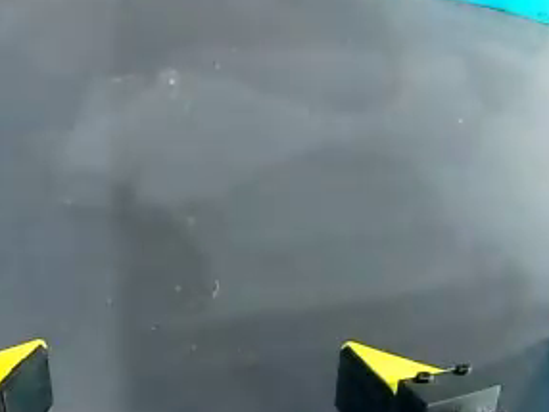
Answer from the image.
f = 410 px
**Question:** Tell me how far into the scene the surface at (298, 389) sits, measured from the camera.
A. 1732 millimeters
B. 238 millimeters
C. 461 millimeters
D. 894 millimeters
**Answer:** B. 238 millimeters

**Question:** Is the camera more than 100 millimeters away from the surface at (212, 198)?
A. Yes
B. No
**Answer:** A. Yes

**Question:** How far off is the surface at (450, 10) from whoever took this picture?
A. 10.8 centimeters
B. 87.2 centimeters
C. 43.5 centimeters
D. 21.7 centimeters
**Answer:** C. 43.5 centimeters

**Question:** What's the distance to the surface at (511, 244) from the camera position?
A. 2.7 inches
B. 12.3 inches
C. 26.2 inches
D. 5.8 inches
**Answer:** B. 12.3 inches

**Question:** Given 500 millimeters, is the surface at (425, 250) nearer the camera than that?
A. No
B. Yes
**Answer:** B. Yes

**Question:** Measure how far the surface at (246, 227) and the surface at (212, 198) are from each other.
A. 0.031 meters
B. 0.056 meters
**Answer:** A. 0.031 meters

